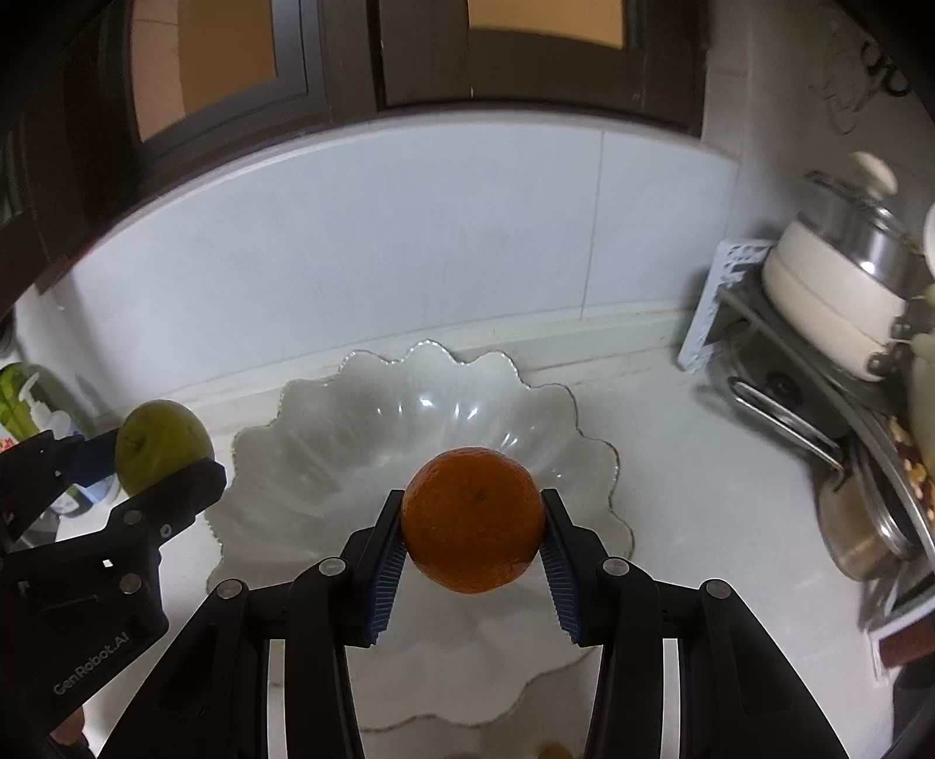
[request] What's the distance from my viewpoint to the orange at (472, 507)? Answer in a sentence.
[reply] The camera is 0.093 metres from the orange at (472, 507).
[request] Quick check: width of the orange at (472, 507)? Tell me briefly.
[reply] 0.040 metres
